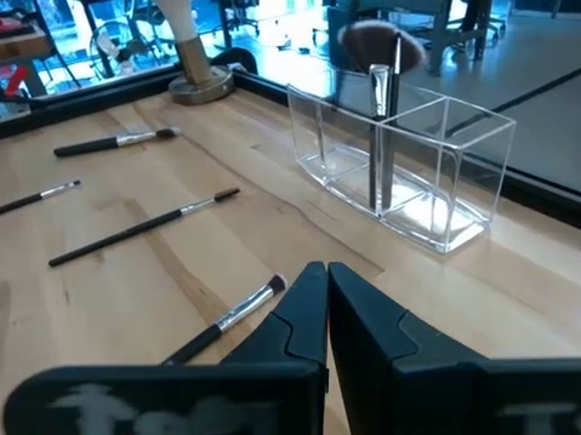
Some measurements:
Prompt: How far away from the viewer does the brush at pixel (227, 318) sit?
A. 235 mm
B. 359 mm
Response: A. 235 mm

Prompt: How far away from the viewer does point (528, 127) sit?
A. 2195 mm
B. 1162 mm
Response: A. 2195 mm

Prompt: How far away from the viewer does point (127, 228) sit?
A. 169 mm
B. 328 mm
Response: B. 328 mm

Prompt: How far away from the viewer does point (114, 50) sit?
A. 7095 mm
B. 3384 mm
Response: B. 3384 mm

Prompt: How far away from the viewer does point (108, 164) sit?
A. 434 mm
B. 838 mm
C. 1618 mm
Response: A. 434 mm

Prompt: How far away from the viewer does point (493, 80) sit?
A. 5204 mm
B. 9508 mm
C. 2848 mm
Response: C. 2848 mm

